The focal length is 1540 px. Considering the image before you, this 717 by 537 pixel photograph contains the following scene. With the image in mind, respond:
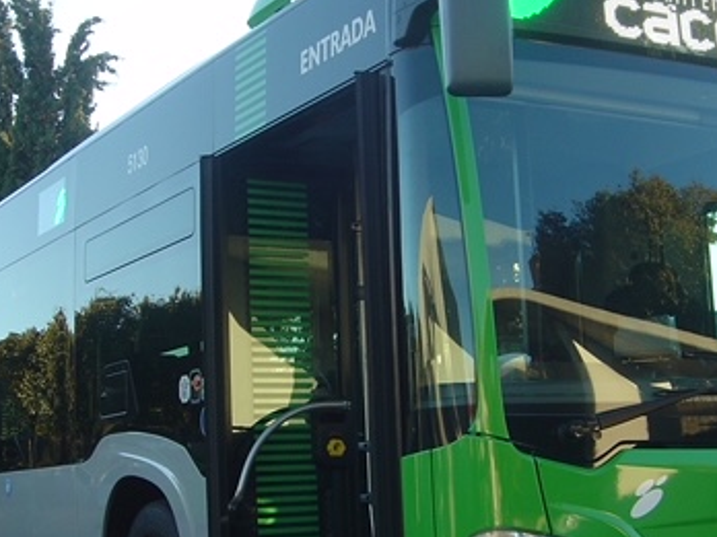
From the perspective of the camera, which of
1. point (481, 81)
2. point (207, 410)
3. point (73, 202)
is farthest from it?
point (73, 202)

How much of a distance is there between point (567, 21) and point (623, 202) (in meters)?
0.75

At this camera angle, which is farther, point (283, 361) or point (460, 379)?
point (283, 361)

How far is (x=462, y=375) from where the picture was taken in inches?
219

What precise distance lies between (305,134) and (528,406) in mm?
2196

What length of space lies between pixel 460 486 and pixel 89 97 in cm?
3983

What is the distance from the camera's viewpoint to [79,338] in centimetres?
909

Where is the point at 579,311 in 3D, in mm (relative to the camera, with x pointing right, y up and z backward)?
(823, -160, -5702)

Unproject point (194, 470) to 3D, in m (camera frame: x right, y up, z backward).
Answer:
(-0.78, -0.97, -7.40)

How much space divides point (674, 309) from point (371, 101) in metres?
1.43

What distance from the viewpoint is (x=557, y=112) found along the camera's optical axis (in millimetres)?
5910

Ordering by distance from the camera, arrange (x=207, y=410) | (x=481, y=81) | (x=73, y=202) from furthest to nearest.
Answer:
1. (x=73, y=202)
2. (x=207, y=410)
3. (x=481, y=81)

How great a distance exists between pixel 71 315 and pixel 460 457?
429 cm

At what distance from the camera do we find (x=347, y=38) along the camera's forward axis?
21.3 feet

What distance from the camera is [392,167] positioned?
19.3ft

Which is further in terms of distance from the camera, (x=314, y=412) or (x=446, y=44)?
(x=314, y=412)

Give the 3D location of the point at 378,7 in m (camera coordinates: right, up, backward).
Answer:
(0.08, 1.06, -6.27)

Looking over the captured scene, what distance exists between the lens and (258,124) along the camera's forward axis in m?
7.25

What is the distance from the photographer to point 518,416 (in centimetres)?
549

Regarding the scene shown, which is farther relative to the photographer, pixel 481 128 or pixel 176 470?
pixel 176 470

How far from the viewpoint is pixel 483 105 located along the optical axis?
5780 millimetres

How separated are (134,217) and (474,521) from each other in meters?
3.62

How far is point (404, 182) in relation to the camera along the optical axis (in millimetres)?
5806
